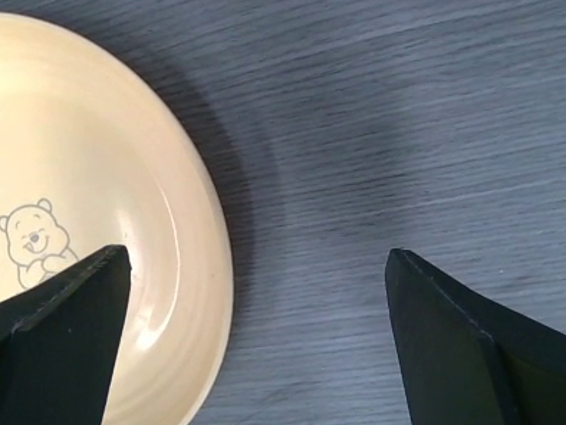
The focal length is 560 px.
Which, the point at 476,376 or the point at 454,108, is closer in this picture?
the point at 476,376

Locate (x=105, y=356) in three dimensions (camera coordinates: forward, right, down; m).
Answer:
(0.128, -0.041, 0.033)

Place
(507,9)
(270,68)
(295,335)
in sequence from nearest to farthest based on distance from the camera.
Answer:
(507,9)
(270,68)
(295,335)

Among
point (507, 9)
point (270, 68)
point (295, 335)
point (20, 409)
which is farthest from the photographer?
point (295, 335)

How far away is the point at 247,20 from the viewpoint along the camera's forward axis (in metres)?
0.211

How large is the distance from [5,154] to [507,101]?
0.660 feet

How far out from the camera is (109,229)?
23.4 cm

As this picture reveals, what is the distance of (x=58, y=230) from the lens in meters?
0.240

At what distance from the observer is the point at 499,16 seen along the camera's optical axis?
193 millimetres

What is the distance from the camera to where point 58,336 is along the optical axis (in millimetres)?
99

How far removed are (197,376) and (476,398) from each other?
0.148 m

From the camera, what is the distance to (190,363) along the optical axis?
0.224 meters

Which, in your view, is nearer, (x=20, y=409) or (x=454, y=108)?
(x=20, y=409)

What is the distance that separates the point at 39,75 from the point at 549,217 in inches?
7.91

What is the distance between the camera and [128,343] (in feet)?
0.797

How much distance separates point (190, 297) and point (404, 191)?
9.4cm

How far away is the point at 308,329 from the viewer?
0.232 meters

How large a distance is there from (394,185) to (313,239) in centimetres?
3.8

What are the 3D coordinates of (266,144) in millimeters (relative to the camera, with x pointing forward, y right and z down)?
(219, -7, -27)

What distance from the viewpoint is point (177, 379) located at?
22.8 centimetres

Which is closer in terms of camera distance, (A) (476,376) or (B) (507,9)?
(A) (476,376)

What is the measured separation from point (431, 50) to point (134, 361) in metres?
0.174

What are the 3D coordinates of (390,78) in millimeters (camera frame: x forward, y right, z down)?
(205, 39, -49)
